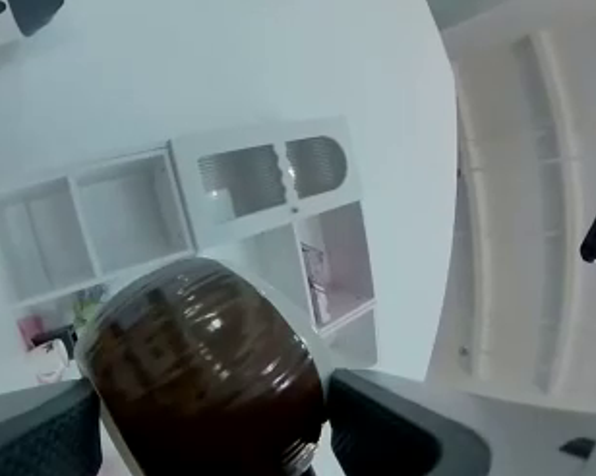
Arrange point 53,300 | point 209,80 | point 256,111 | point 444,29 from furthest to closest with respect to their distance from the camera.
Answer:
point 444,29 > point 256,111 > point 209,80 > point 53,300

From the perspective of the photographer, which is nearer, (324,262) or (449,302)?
(324,262)

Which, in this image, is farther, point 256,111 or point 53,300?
point 256,111

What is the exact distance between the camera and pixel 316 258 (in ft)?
3.407

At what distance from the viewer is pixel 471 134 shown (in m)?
4.606

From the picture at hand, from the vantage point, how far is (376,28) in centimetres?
169.1

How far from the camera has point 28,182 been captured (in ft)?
1.554

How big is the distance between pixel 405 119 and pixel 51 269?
2008mm

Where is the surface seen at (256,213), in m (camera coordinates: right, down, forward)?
(-0.117, -0.070, 0.833)

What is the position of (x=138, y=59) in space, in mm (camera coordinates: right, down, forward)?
(-534, -658, 839)

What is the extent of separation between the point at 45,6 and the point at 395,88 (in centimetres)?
184.0

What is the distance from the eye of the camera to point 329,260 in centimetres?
132.2

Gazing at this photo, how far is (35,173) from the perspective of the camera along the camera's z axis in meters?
0.482

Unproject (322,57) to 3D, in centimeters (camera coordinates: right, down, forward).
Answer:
(16.0, -91.1, 138.4)

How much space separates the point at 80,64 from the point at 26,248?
65.1 centimetres

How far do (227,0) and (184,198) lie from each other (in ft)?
3.333

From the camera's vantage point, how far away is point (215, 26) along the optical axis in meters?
1.027

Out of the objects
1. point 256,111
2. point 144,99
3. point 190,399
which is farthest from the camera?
point 256,111

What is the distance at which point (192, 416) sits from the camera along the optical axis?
0.076 metres

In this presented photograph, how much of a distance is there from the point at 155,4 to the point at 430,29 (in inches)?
90.19

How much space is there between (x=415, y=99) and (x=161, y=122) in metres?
1.696

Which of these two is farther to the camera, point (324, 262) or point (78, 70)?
point (324, 262)

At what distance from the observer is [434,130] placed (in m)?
2.050
